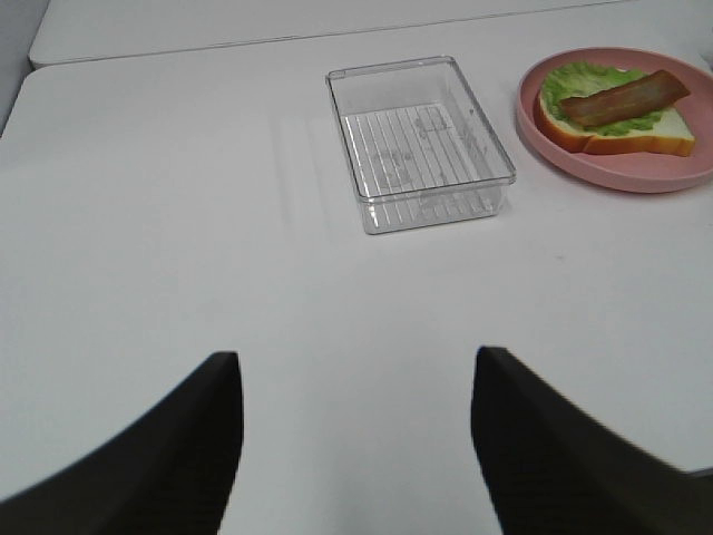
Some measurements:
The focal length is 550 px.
(1) Work out whether the spot at (75,282) or the spot at (305,405) is the more distant one.
Solution: The spot at (75,282).
(2) At what distance from the camera does the spot at (582,17) appear in centimeters?
Solution: Approx. 70.9 cm.
(3) Compute the norm of the vector from the spot at (251,216) to the spot at (30,113). Use centimeters.
Solution: Approx. 30.2 cm.
